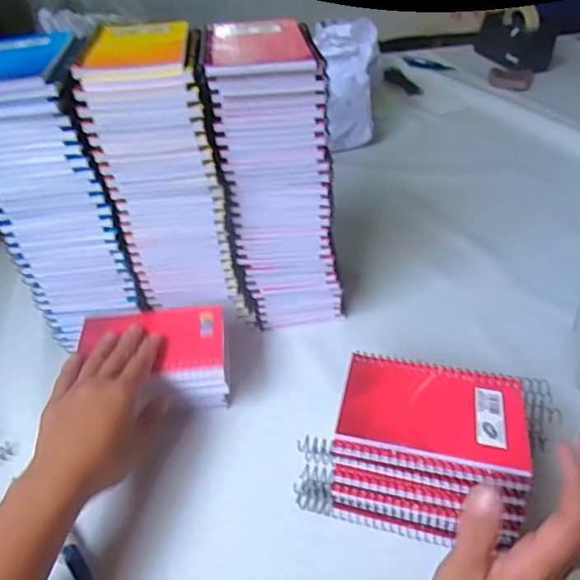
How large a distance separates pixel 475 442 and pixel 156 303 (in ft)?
1.03

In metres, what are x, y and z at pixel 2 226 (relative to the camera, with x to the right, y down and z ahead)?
(-0.238, -0.053, 0.422)

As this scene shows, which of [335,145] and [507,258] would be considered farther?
[335,145]

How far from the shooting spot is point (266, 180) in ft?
1.45

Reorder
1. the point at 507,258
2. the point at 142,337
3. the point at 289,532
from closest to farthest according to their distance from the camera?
1. the point at 289,532
2. the point at 142,337
3. the point at 507,258

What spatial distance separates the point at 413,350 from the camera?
1.747 ft

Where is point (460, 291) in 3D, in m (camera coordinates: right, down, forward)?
(0.200, 0.001, 0.596)

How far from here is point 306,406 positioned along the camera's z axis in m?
0.47

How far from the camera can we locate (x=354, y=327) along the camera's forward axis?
556 mm

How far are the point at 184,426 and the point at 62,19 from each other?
0.72 meters

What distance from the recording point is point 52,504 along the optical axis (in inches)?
12.71

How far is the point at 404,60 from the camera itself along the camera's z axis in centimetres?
121.0

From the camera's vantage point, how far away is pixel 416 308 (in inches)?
22.95

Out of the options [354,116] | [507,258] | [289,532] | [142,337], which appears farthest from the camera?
[354,116]

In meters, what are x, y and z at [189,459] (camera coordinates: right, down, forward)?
(-0.087, 0.146, 0.439)

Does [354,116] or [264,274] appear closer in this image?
[264,274]

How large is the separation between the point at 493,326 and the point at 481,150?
0.48 m

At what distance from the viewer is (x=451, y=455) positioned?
1.149 feet

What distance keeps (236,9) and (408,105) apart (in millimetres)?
1494

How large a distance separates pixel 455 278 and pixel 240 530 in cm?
38.0

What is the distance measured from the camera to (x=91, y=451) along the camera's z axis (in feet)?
1.15

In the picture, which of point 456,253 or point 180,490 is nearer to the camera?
point 180,490

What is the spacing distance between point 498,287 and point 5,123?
0.51 meters
